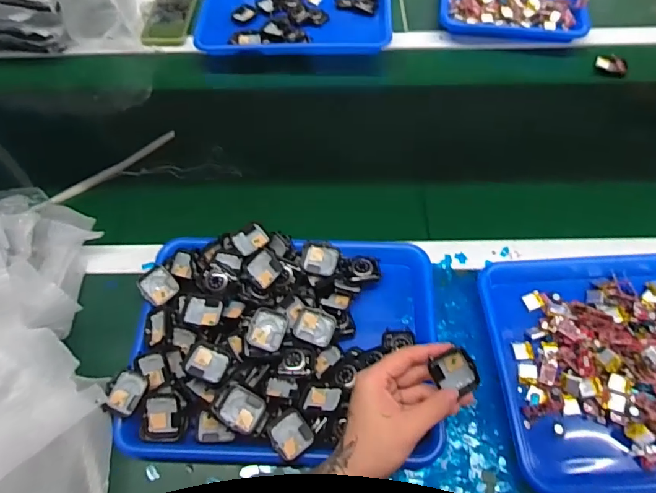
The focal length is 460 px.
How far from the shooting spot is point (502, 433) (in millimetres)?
475

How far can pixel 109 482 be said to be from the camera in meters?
0.451

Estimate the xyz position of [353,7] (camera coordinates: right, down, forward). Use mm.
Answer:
(46, -425, 821)

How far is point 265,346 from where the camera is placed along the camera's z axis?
486mm

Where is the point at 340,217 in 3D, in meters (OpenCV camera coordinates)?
(0.021, -0.048, 0.748)

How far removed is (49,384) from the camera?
0.413 m

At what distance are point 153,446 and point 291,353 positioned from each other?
0.535ft

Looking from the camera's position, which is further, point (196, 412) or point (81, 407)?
point (196, 412)

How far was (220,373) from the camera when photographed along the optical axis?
46.9cm

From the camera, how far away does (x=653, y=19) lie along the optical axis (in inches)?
41.13

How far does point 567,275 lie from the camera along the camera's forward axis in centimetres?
55.8

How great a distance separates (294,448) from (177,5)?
78.3 centimetres

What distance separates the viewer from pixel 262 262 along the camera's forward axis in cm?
52.4

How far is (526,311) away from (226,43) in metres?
0.624

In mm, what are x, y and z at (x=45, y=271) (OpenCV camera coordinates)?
(-314, 28, 513)

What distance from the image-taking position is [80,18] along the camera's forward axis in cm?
82.0

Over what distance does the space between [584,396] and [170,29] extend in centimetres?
83.9

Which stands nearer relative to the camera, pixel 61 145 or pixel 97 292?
pixel 97 292

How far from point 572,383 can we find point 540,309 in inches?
3.42

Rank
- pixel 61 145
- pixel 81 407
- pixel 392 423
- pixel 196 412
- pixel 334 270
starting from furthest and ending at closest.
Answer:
1. pixel 61 145
2. pixel 334 270
3. pixel 196 412
4. pixel 81 407
5. pixel 392 423

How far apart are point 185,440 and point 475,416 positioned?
29.7cm

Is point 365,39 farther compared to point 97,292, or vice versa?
point 365,39

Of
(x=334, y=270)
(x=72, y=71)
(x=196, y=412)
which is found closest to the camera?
(x=196, y=412)
